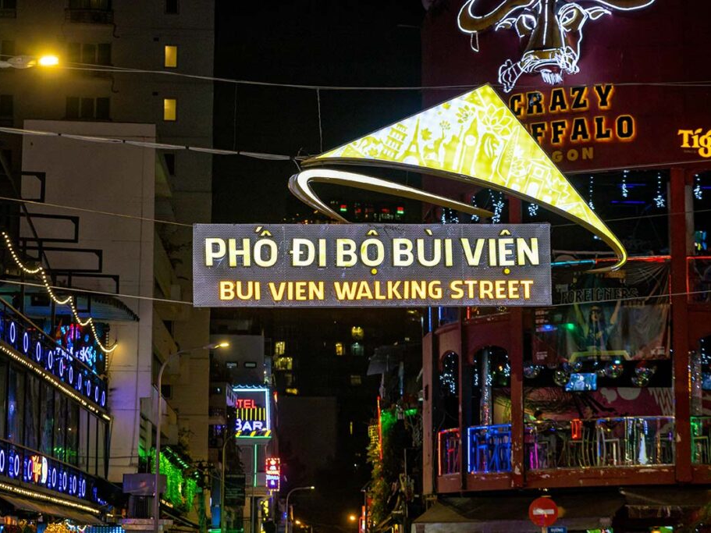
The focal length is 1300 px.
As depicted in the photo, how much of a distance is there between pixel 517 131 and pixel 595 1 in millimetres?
14353

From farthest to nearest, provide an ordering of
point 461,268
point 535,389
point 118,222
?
point 118,222 > point 535,389 > point 461,268

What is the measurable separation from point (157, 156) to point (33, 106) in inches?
584

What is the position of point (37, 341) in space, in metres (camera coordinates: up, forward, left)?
(-1.99, 34.74, 8.46)

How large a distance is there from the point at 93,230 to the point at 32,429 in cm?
1947

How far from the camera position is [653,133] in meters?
32.9

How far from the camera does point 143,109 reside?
68.6 m

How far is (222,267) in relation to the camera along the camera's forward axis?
65.0ft

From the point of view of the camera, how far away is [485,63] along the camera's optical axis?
36.2 meters

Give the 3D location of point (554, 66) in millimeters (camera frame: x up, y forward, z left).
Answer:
(5238, 34177, -5218)

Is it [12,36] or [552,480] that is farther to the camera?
[12,36]

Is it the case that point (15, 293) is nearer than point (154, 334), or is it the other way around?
point (15, 293)

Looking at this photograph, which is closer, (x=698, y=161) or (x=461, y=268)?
(x=461, y=268)

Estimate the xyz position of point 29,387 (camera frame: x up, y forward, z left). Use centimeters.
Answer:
(-316, 3411, 853)

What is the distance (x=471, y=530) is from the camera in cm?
3456

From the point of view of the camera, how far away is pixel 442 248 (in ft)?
64.7

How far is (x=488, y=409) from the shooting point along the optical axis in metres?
36.4

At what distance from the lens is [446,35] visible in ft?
124

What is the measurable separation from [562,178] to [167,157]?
52.4 metres

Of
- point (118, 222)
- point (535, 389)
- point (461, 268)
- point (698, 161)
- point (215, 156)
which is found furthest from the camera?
point (215, 156)

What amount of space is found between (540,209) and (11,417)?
1535 cm

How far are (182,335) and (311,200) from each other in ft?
178

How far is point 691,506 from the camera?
31.1 m
